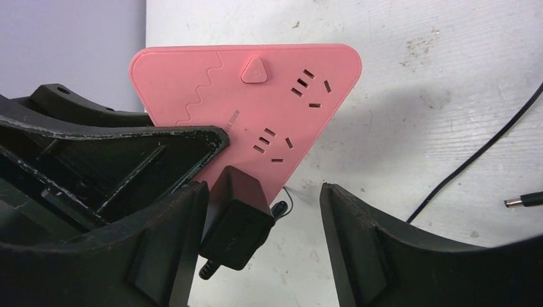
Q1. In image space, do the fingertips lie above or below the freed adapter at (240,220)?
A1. The fingertips appear above the freed adapter at (240,220) in the photo.

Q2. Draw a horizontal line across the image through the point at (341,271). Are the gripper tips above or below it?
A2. The gripper tips appear above the point at (341,271) in the image.

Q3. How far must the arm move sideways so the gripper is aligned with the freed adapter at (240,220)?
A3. Roughly 1 centimeter left.

